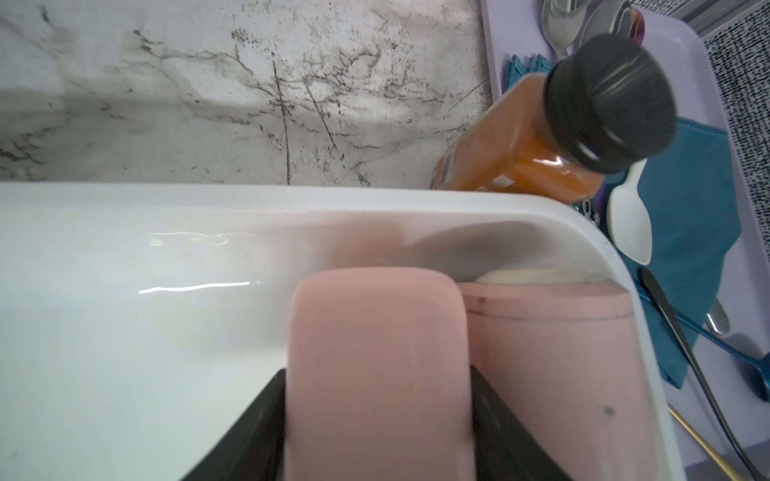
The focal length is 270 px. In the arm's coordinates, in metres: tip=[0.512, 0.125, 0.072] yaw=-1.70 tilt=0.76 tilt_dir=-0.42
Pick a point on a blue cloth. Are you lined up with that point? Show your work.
Blue cloth: at (685, 182)
Going straight down, the gripper lands at: (349, 358)
Gap right in the image ≈ 0.298 m
Gap up in the image ≈ 0.128 m
Image right, in the arm's axes = (cos(yaw), sin(yaw)) = (cos(-1.70), sin(-1.70)) = (-0.129, -0.992)
Image up, in the arm's axes = (-sin(yaw), cos(yaw)) = (0.992, -0.129)
Move = gap right · image right + gap up · image up = 0.298 · (-0.129, -0.992) + 0.128 · (0.992, -0.129) = (0.089, -0.312) m
Goal = tip + move = (0.512, 0.125) + (0.089, -0.312) = (0.601, -0.187) m
Distance to move = √(0.089² + (-0.312)²) = 0.324 m
Lined up (within 0.02 m)? 0.324 ≥ 0.02, so no
